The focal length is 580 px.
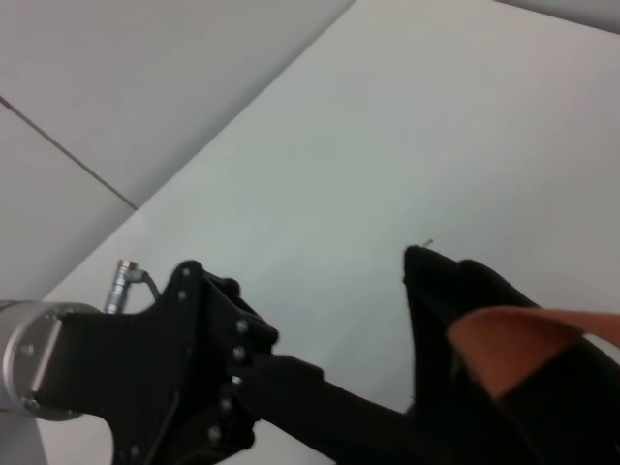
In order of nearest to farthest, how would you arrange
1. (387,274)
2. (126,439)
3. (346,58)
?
(126,439)
(387,274)
(346,58)

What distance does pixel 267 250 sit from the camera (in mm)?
538

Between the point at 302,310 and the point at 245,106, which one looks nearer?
the point at 302,310

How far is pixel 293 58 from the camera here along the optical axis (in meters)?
0.728

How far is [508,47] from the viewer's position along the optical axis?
21.08 inches

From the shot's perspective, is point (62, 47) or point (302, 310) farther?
point (62, 47)

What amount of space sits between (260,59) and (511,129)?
35.0cm

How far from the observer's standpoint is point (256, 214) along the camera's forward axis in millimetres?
573

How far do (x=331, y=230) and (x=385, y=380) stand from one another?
0.151 meters

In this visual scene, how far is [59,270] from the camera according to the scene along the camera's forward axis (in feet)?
2.242

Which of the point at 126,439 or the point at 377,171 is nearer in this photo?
the point at 126,439

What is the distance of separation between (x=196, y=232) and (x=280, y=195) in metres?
0.100

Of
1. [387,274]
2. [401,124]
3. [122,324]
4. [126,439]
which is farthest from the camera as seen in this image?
[401,124]

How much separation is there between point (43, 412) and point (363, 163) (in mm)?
351

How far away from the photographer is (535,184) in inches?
17.40

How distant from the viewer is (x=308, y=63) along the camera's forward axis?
676 millimetres

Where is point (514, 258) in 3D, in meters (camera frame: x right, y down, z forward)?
(0.140, 0.017, 0.417)

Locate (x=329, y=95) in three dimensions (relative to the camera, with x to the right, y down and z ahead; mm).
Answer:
(14, -147, 622)

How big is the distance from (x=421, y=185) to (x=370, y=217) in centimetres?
5.1

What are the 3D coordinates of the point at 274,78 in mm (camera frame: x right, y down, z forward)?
(-52, -190, 721)

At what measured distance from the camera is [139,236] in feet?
2.110

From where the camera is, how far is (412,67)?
0.584 meters

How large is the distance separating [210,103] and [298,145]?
166mm
